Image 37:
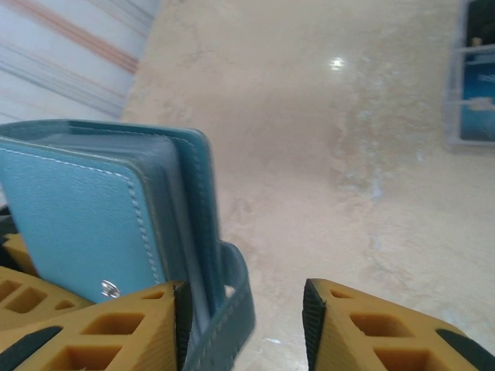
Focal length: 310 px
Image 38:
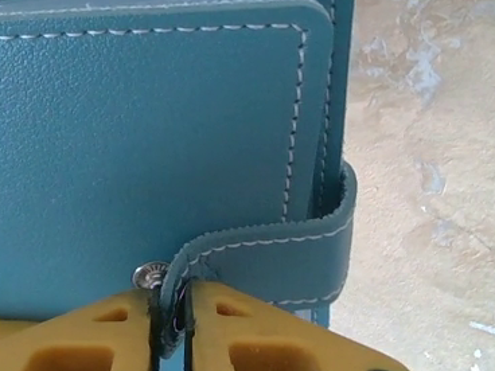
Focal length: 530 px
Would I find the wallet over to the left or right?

Left

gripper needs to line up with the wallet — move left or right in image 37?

Left

